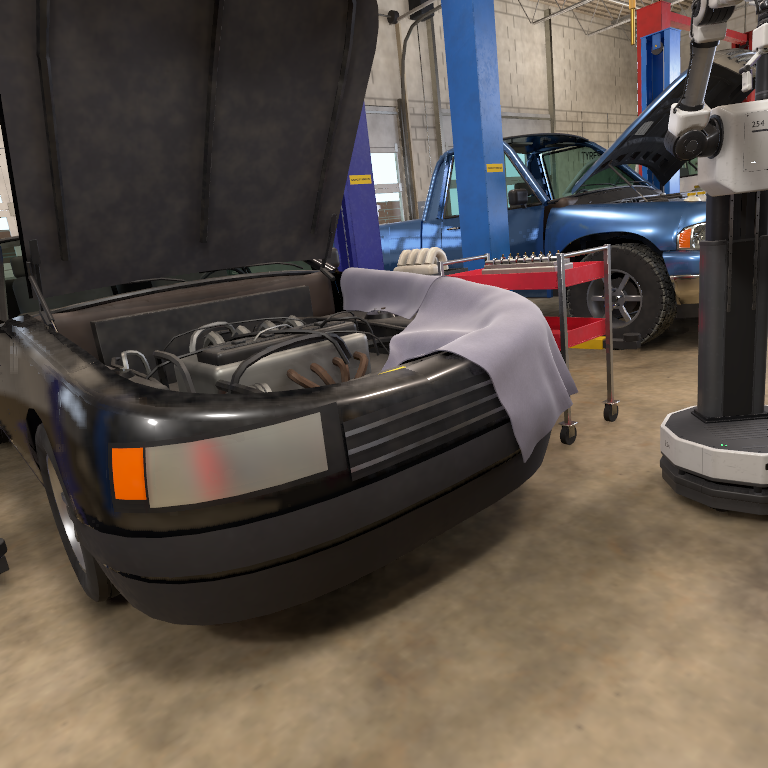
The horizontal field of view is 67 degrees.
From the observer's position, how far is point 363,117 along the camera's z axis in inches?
157.96

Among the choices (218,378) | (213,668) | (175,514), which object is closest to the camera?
(175,514)

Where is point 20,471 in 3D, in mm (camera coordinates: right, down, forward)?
(-2174, 523, 3438)

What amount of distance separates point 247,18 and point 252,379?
1.345m

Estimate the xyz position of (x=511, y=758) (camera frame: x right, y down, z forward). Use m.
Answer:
(0.267, 0.784, 1.204)

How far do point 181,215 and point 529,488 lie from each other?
6.206 ft

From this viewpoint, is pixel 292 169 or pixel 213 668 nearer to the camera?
pixel 213 668

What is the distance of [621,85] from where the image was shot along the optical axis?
1328.3 cm

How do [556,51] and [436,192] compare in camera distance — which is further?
[556,51]

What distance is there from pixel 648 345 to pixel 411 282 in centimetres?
278.7

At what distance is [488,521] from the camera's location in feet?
7.150

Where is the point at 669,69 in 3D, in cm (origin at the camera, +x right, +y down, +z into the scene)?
(294.2, -324.1, 592.4)

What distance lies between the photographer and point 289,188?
2.727 meters

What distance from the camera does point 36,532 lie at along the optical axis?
2.574 meters

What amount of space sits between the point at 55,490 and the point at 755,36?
249.0 cm

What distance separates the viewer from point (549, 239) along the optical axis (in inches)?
188.87

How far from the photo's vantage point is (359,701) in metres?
1.403

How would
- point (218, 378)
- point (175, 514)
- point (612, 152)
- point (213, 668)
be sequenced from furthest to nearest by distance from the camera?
point (612, 152) > point (218, 378) > point (213, 668) > point (175, 514)

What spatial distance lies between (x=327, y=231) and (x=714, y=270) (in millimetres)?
1804

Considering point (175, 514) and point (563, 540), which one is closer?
point (175, 514)

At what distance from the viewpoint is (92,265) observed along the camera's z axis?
2366mm

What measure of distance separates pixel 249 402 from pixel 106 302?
4.678 ft

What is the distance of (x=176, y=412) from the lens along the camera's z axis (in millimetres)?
1351
